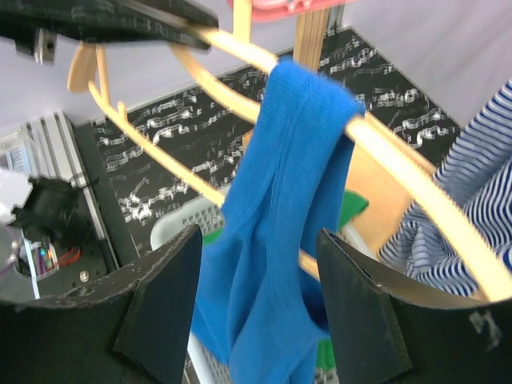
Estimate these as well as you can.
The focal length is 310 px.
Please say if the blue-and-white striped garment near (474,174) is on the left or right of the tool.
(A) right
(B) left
A
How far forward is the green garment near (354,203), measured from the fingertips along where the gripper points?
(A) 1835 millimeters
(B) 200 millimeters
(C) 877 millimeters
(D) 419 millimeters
B
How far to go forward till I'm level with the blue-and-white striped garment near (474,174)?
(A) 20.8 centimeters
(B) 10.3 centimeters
A
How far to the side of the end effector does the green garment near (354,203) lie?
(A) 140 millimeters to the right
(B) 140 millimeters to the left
A
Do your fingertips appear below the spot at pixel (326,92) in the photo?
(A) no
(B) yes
B
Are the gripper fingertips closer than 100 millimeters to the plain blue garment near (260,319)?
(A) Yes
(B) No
B
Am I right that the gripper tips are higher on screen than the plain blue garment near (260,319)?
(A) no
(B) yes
B
